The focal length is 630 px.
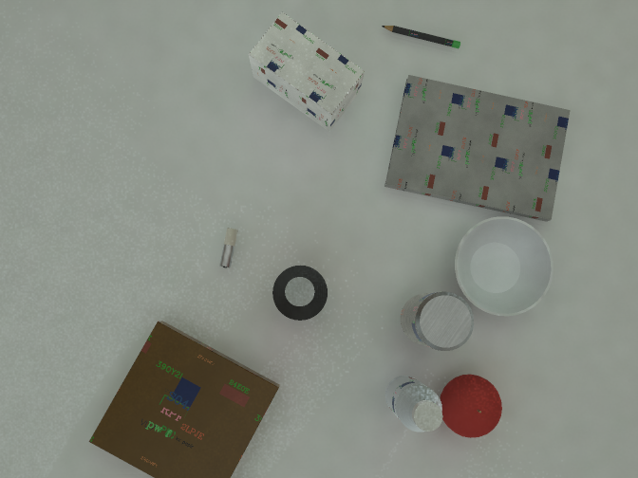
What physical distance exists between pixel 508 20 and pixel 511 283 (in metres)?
0.36

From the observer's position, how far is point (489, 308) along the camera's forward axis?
0.79m

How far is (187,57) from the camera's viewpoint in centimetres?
85.1

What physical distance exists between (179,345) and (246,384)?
0.311ft

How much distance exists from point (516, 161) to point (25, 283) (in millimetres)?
654

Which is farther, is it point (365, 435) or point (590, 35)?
point (590, 35)

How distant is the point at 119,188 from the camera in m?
0.83

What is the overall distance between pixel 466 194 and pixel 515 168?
0.245 ft

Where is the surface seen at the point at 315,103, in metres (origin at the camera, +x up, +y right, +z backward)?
(0.165, -0.004, -0.771)

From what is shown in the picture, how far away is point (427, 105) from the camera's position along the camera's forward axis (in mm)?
834

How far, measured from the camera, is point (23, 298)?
81.3 cm

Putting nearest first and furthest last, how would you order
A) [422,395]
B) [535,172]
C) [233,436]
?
[422,395]
[233,436]
[535,172]

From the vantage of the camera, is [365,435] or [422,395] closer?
[422,395]

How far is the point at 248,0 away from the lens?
861 millimetres

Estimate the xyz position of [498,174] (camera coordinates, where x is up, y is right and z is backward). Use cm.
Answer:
(8.6, 23.7, -82.7)

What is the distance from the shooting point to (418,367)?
815 millimetres

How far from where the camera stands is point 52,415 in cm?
79.9
